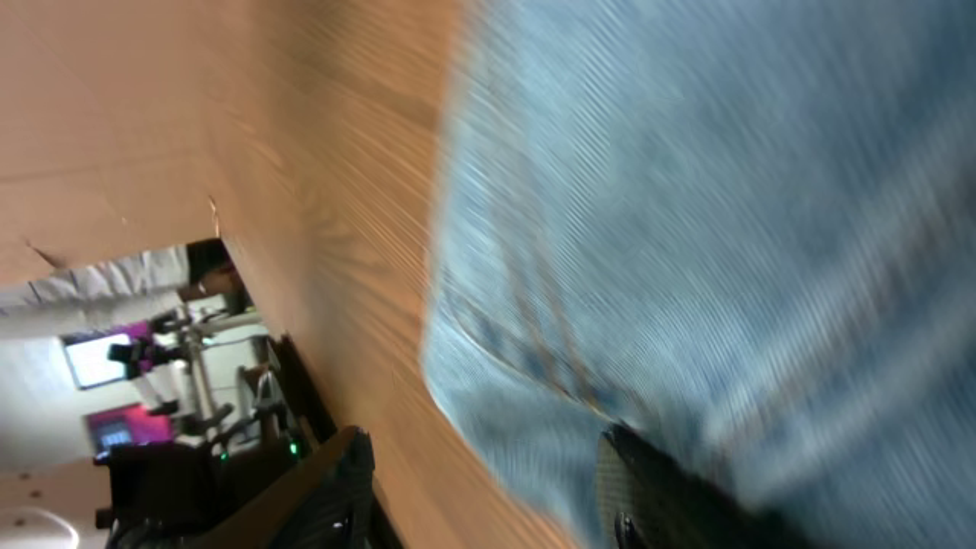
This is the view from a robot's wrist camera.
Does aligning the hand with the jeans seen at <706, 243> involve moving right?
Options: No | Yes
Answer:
Yes
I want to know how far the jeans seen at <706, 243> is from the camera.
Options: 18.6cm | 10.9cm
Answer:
10.9cm
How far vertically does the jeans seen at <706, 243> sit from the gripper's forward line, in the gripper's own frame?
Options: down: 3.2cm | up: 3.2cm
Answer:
up: 3.2cm
